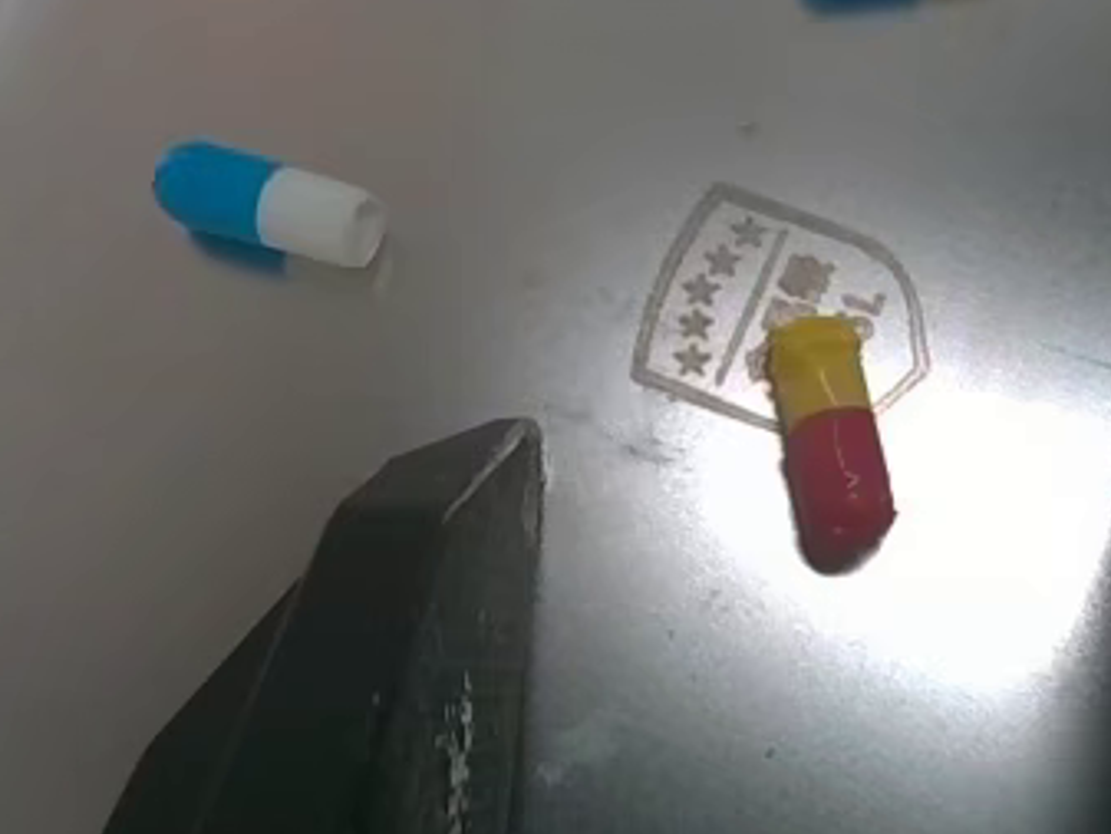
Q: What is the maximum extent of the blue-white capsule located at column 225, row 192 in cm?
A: 1.9
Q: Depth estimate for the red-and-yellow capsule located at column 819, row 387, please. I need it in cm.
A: 10.6
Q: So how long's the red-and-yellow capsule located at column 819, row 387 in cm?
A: 2.1
